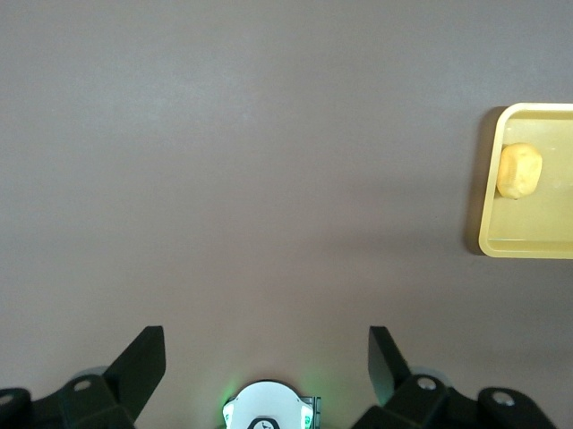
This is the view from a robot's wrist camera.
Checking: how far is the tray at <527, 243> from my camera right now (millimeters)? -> 603 mm.
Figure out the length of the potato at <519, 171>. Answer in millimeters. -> I make the potato at <519, 171> about 87 mm.
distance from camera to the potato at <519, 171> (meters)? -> Roughly 0.539 m from the viewpoint.
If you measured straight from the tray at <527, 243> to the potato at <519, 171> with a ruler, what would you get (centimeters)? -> It comes to 14.6 cm.
